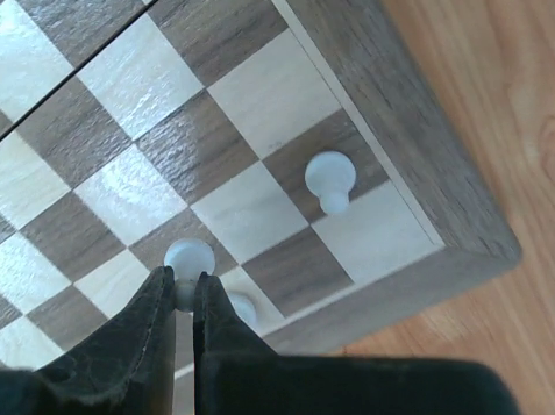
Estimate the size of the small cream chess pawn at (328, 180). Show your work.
Physical size ≈ 1.8 cm
Opposite edges: (321, 207), (337, 152)
Size in the image = √((337 - 321)² + (207 - 152)²) = 57 px
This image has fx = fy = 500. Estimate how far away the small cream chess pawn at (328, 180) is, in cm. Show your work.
Distance from the camera = focal length × physical size / size in the image = 500 × 1.8 / 57 = 15.8 cm
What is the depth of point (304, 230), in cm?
17.6
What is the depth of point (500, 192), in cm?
18.6
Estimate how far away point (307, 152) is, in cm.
16.2
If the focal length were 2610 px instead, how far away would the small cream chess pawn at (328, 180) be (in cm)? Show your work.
Distance from the camera = focal length × physical size / size in the image = 2610 × 1.8 / 57 = 82.4 cm
